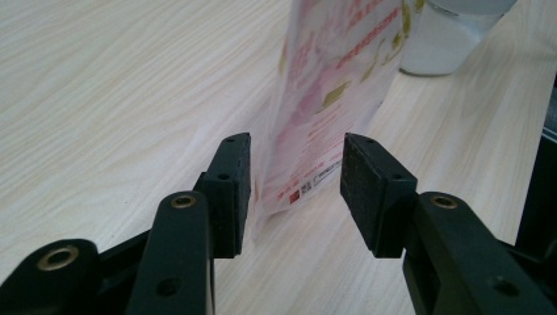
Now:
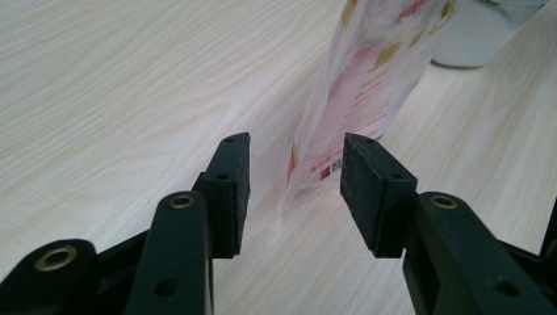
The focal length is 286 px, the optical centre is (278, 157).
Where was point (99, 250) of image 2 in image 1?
hidden
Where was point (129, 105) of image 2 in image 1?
[90, 132]
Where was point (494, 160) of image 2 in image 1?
[465, 169]
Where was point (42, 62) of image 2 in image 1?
out of view
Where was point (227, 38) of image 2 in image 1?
[194, 55]
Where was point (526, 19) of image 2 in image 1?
[487, 28]
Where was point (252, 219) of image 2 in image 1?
hidden
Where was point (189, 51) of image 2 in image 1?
[154, 71]
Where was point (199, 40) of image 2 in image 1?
[164, 58]
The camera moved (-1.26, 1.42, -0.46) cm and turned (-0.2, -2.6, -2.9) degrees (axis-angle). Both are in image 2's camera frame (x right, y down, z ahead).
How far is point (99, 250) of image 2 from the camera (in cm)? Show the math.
Match in image 1: hidden, so can't triangulate
Depth by eye ≈ 16.6 cm
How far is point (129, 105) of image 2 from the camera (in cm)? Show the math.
Match in image 1: (90, 132)
Lens distortion: small
With the camera's turn undone = (90, 132) rotated by (0.2, 2.6, 2.9) degrees = (109, 123)
Disparity in x = 109 - 129 = -20 px
Pixels from centre = 109 - 278 = -169 px
Depth = (focal length × move right - pixels from centre × move ahead) / disparity = (286 × (-1.26) - (-169) × (-0.46)) / (-20) = (-360.36 - 77.74) / (-20) = -438.1 / (-20) = 21.9 cm
